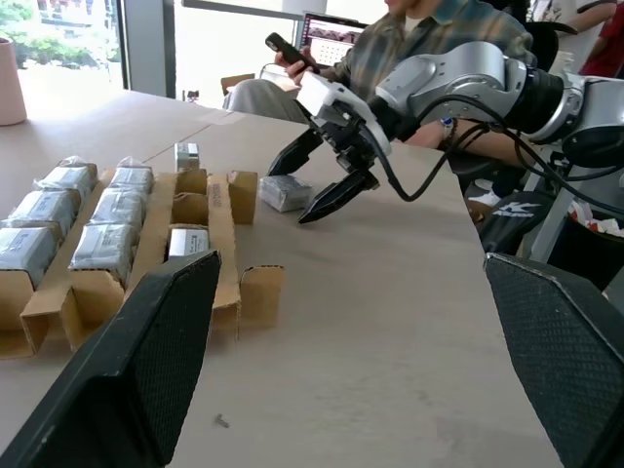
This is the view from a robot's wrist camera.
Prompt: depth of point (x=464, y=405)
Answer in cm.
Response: It's roughly 23.0 centimeters from the lens.

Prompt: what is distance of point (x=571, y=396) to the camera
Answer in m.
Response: Somewhere near 0.068 meters.

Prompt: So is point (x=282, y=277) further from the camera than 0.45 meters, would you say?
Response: no

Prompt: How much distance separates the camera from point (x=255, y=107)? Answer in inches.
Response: The depth is 31.7 inches.

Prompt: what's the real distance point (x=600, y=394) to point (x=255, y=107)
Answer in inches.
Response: Straight line: 32.3 inches.

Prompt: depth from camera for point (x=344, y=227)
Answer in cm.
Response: Estimated at 39.2 centimeters.

